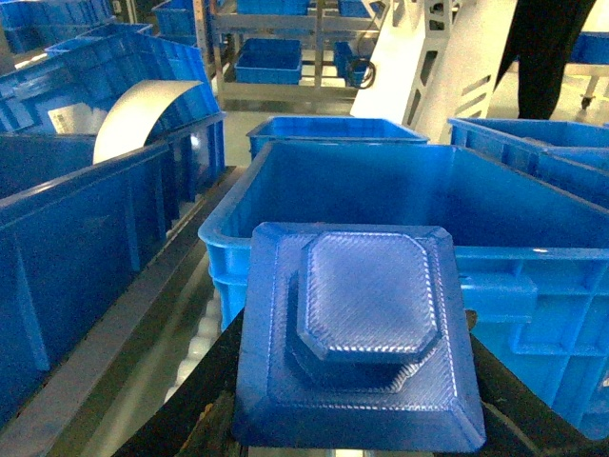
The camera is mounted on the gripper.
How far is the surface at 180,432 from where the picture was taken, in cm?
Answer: about 6.1 centimeters
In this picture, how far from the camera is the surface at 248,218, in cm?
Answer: about 36.5 centimeters
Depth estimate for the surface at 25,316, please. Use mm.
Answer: about 313 millimeters
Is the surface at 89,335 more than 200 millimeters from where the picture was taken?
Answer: yes
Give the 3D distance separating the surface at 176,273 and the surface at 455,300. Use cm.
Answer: about 49.5 centimeters
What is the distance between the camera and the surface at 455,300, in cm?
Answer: about 6.8 centimeters
